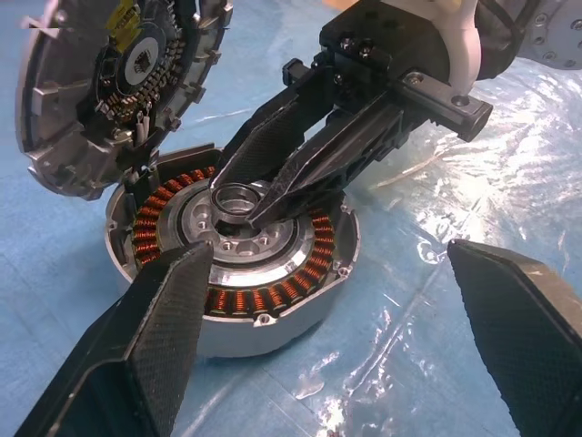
### What distance separates the surface at [354, 340] from the camera (millimetres)?
140 mm

### How far apart are the surface at [66, 331] and the surface at [354, 340] in real space, point to point (millimetres)?
106 mm

### Estimate the distance that separates the surface at [404, 86] and the surface at [402, 137]. (Unit: millimetres)
29 mm

### how about the surface at [435, 368], is it farther than 200 mm from the camera
no

### I want to know how far the surface at [404, 86] is from the camera. (Unit: millimetres)
131 mm

### Tell me if the surface at [402, 137] is nearer to the camera than 200 mm.
yes

